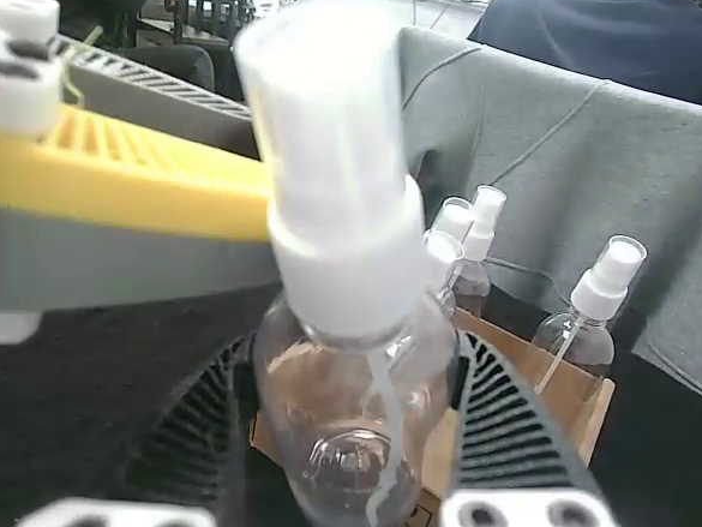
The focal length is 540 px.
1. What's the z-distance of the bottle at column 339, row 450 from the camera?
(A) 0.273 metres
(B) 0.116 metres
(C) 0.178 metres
B
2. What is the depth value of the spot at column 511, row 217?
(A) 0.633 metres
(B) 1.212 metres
A
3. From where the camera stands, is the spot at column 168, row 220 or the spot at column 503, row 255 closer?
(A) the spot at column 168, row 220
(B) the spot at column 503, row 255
A
